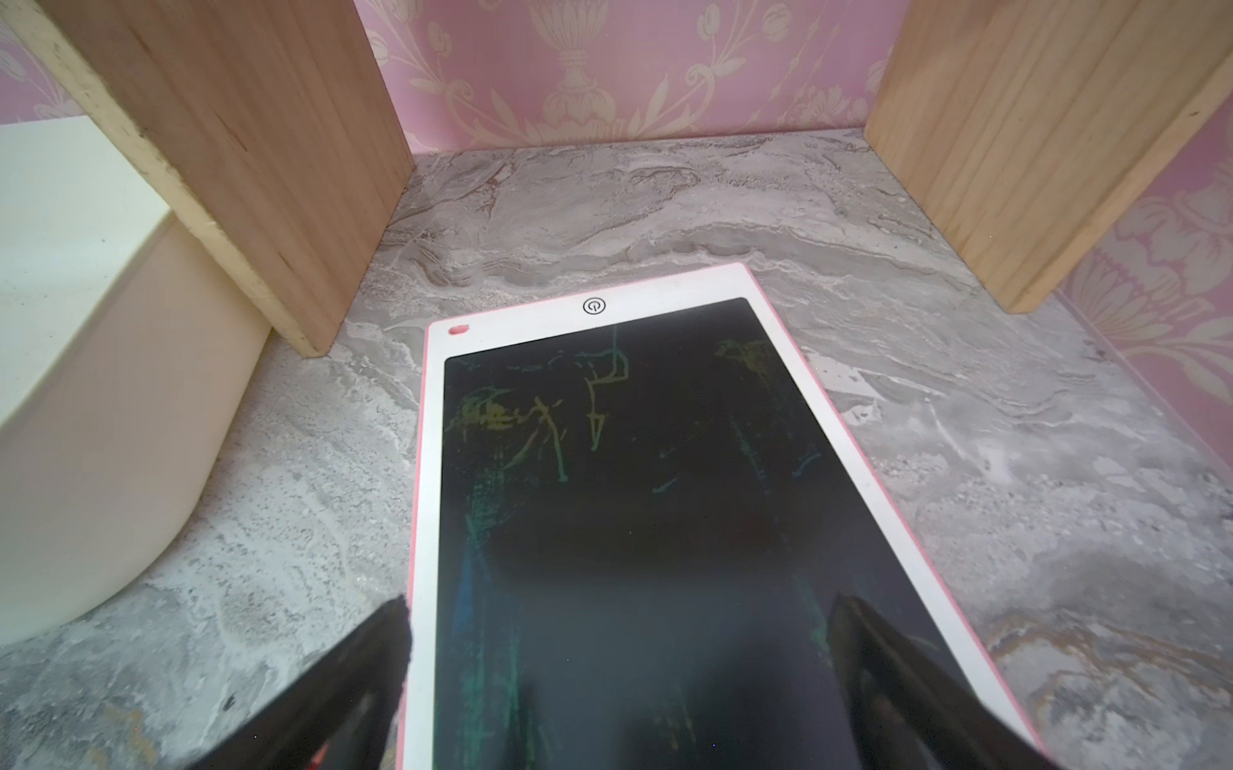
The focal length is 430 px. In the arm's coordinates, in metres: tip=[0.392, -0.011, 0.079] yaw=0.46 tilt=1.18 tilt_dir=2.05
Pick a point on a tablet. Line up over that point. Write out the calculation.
Tablet: at (657, 509)
Spot straight below the gripper: (627, 676)
Error right in the picture ≈ 0.013 m
Error up in the picture ≈ 0.054 m
Picture right, in the arm's axes = (cos(yaw), sin(yaw)) = (cos(0.46), sin(0.46)) = (0.896, 0.444)
Picture up, in the arm's axes = (-sin(yaw), cos(yaw)) = (-0.444, 0.896)
Move = error right × picture right + error up × picture up = 0.013 × (0.896, 0.444) + 0.054 × (-0.444, 0.896) = (-0.012, 0.054) m
Goal = tip + move = (0.392, -0.011) + (-0.012, 0.054) = (0.380, 0.043) m
Length of the move = √((-0.012)² + 0.054²) = 0.055 m
Lined up to begin with (within 0.02 m)? 0.055 ≥ 0.02, so no
